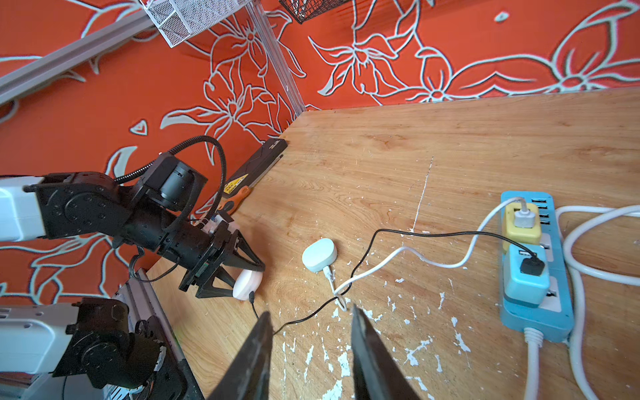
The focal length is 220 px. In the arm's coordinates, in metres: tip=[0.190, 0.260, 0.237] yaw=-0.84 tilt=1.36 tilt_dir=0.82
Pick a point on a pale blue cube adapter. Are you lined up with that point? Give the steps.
Pale blue cube adapter: pixel (524, 282)
Spot straight below the gripper: below the image
Gap right in the image ≈ 0.136 m
Gap up in the image ≈ 0.065 m
Image right, in the arm's axes = (cos(yaw), sin(yaw)) = (cos(-0.84), sin(-0.84)) = (0.667, -0.745)
Image up, in the arm's axes = (-sin(yaw), cos(yaw)) = (0.745, 0.667)
Move = gap right · image right + gap up · image up = 0.136 · (0.667, -0.745) + 0.065 · (0.745, 0.667) = (0.139, -0.058) m
Target = tip + move = (0.190, 0.260) + (0.139, -0.058) = (0.329, 0.202) m
Distance to move = √(0.139² + (-0.058)²) = 0.151 m
Lined up (within 0.02 m)? 0.151 ≥ 0.02, so no
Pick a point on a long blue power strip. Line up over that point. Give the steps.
Long blue power strip: pixel (540, 322)
Spot straight below the gripper: below the image
Gap right in the image ≈ 0.145 m
Gap up in the image ≈ 0.050 m
Image right, in the arm's axes = (cos(yaw), sin(yaw)) = (cos(-0.84), sin(-0.84)) = (0.667, -0.745)
Image up, in the arm's axes = (-sin(yaw), cos(yaw)) = (0.745, 0.667)
Move = gap right · image right + gap up · image up = 0.145 · (0.667, -0.745) + 0.050 · (0.745, 0.667) = (0.134, -0.075) m
Target = tip + move = (0.190, 0.260) + (0.134, -0.075) = (0.324, 0.185) m
Distance to move = √(0.134² + (-0.075)²) = 0.154 m
Already lined up (within 0.02 m)? 0.154 ≥ 0.02, so no
